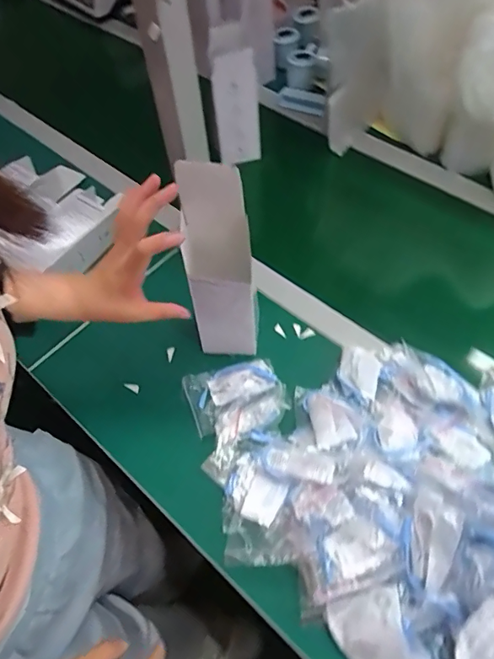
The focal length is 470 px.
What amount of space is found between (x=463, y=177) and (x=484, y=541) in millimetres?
572

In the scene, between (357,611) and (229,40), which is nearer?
(357,611)

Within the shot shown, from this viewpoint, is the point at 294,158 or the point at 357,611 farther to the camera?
the point at 294,158

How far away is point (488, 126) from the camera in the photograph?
0.658 meters

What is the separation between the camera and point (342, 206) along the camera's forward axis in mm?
832

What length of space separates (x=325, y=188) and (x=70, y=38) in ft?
2.681

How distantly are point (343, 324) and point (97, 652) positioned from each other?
458 mm

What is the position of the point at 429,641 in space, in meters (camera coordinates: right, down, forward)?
(0.171, 0.293, 0.442)

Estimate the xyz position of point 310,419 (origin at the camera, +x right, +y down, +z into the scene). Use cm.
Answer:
(7.6, 10.7, 56.2)

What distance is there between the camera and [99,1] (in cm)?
106.4

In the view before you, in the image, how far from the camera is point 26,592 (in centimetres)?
38.4

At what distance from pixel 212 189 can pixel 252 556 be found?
0.374 m

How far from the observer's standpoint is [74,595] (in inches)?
18.07

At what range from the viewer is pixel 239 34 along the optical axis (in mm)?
681

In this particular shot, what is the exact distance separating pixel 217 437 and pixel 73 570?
19.7cm

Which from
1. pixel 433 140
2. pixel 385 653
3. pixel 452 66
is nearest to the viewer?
pixel 385 653

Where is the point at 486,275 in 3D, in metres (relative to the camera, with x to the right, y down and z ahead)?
(0.397, -0.089, 0.780)

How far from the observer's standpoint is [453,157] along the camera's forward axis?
2.487 ft

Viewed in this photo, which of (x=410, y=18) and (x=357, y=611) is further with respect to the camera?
(x=410, y=18)

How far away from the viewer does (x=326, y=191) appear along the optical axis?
82.7 centimetres

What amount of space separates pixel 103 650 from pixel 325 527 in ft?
0.726

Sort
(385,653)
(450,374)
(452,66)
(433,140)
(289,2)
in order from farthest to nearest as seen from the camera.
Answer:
(289,2), (433,140), (452,66), (450,374), (385,653)

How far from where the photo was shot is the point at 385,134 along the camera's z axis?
840 mm
